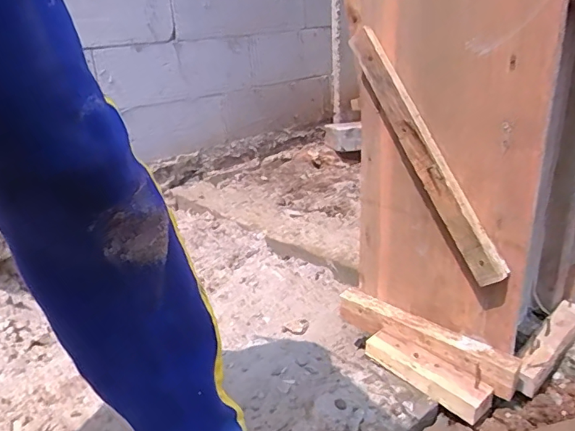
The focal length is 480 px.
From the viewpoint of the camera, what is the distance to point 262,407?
2.795 ft

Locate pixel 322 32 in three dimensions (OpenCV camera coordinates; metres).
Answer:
(0.149, -0.786, 2.051)

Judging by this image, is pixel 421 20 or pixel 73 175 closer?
pixel 73 175

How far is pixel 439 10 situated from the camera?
2.124ft

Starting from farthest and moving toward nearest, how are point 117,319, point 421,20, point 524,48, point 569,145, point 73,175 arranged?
point 569,145
point 421,20
point 524,48
point 117,319
point 73,175

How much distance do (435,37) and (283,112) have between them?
57.21 inches

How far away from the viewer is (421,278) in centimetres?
81.2

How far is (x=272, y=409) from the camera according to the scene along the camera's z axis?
0.85m

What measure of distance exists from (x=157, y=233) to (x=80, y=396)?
60.2cm

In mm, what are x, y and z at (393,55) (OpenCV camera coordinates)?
(158, -240, 713)

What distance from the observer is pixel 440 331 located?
2.613 ft

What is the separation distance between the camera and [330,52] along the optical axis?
2.14m

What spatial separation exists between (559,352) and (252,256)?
2.709ft

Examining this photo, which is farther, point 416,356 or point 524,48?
point 416,356

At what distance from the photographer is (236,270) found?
136.2 cm

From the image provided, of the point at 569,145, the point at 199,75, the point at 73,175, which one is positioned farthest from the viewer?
the point at 199,75

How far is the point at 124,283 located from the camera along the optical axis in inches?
15.36

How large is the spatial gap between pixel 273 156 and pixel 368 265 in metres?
1.25

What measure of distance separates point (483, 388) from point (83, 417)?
64.7 cm

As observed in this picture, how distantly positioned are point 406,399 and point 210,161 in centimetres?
136.7

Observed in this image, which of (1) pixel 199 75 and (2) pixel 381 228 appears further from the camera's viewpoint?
(1) pixel 199 75

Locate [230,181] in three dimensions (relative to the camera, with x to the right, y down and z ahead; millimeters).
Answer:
(-232, -140, 1959)

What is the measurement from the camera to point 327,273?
1.25 metres
